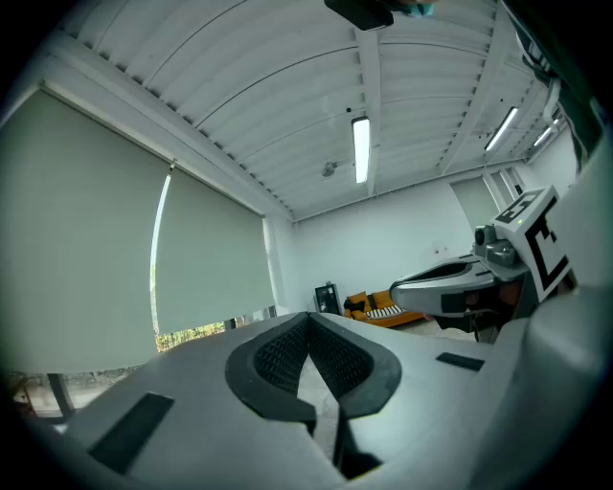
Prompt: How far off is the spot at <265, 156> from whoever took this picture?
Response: ~83.3in

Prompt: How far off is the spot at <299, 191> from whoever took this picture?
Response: ~129.5in

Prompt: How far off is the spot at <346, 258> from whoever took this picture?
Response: ~145.4in

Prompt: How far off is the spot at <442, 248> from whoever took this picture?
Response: ~116.9in

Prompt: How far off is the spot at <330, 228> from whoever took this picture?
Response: ~157.4in

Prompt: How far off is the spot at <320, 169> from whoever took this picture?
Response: ~106.8in

